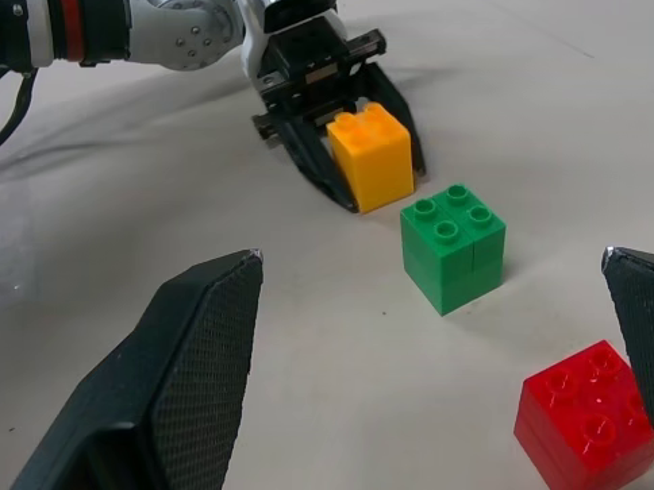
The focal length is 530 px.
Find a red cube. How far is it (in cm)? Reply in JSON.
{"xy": [583, 425], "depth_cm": 14.5}
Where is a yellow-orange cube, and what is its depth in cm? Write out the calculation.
Position in the image: (369, 141)
Opposite edges: (359, 114), (393, 201)
Size in pixels = sqrt((393 - 359)**2 + (201 - 114)**2) = 93 px
Physical size ~ 4.7 cm
Depth = focal length * physical size / size in pixels = 530 * 4.7 / 93 = 26.8 cm
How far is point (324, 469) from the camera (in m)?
0.175
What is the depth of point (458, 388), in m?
0.194
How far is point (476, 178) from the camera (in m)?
0.278
